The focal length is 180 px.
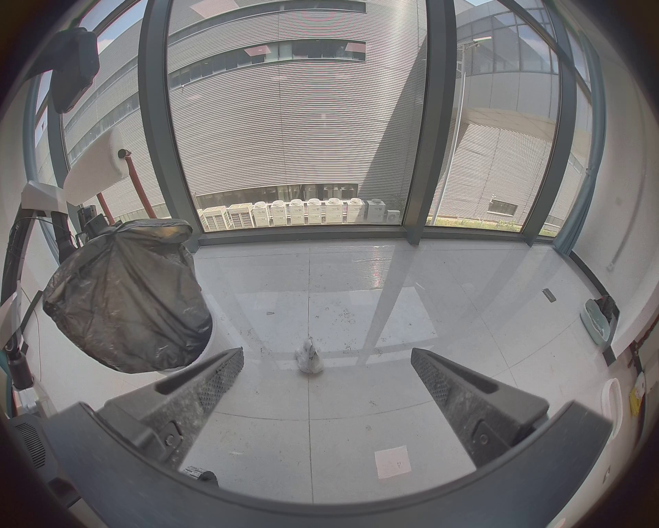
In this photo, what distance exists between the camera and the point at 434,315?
0.685 meters

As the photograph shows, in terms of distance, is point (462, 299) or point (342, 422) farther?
point (462, 299)

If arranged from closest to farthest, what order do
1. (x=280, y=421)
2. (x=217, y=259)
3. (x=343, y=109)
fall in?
(x=280, y=421), (x=343, y=109), (x=217, y=259)

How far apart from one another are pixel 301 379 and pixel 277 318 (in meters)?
0.257

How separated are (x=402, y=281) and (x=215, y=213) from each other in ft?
3.949

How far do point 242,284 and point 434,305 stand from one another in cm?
90.7

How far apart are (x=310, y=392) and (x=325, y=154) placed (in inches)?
42.04

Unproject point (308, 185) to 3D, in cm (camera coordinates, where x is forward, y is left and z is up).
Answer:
(97.6, 11.5, 46.1)

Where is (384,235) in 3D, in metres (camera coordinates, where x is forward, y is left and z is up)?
(1.110, -0.367, 0.185)

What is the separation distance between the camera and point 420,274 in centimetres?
87.4

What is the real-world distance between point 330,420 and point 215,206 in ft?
4.099

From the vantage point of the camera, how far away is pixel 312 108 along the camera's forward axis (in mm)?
714

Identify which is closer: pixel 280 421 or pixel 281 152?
pixel 280 421

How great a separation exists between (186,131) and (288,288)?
3.471 feet

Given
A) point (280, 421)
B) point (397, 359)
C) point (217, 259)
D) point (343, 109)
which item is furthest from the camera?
point (217, 259)

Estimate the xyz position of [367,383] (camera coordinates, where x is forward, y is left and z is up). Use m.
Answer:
(0.504, -0.126, -0.384)

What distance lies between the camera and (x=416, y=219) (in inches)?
39.30

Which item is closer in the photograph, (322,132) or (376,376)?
(376,376)

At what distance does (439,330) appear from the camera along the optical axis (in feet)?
2.074

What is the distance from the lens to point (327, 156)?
879 millimetres

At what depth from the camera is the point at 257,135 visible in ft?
2.530

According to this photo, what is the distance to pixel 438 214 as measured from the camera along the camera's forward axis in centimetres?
110.5

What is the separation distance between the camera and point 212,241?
1040mm
